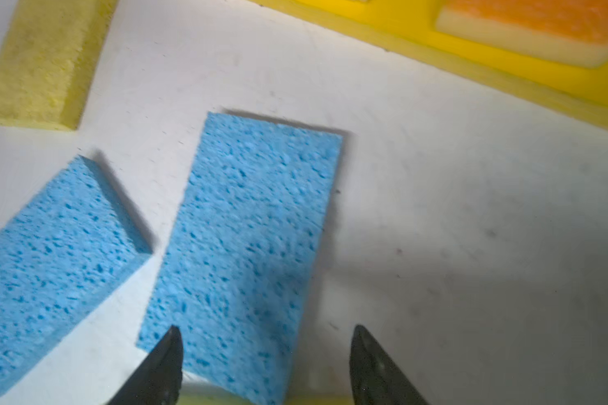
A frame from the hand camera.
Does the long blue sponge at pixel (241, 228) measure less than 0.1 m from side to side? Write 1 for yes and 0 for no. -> 1
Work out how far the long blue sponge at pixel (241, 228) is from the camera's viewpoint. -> 138 mm.
